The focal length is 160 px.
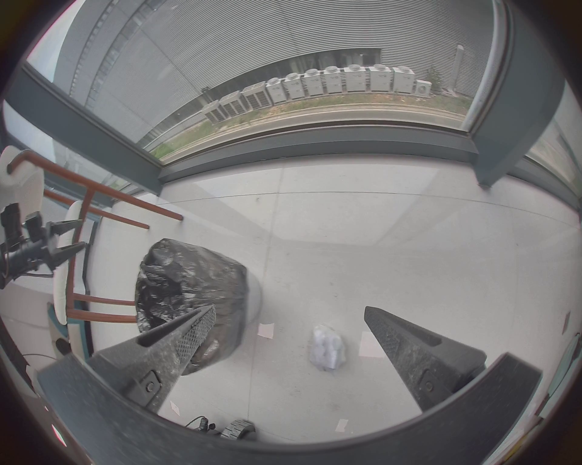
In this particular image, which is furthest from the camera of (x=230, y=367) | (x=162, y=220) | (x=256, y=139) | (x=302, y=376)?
(x=162, y=220)

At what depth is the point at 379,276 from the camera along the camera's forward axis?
0.334 meters

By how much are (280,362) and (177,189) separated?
33.93 inches

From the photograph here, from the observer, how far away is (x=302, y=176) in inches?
18.44

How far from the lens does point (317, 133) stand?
43.5 cm

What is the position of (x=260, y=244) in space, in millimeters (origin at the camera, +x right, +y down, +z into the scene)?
(-85, 32, 452)

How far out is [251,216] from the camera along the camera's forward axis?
19.24 inches

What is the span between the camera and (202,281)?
222 mm

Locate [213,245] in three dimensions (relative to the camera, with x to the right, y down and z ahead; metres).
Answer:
(-0.264, 0.040, 0.510)

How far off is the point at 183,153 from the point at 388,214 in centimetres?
88.5

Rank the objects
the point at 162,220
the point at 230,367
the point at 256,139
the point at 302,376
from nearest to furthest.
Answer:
the point at 302,376 → the point at 230,367 → the point at 256,139 → the point at 162,220

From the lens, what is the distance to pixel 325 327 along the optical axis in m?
0.335

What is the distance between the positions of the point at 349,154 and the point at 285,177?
21.4cm

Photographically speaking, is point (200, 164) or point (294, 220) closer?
point (294, 220)

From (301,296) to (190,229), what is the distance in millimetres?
498

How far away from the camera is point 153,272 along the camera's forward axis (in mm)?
204

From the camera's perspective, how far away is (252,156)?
520mm

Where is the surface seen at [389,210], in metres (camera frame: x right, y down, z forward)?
(0.256, -0.060, 0.363)

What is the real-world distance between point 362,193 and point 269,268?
32.5 centimetres

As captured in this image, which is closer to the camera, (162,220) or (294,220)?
(294,220)

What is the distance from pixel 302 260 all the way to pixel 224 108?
52.9 centimetres

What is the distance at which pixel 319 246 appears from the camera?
1.305 ft

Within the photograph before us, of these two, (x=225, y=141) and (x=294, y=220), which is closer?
(x=294, y=220)
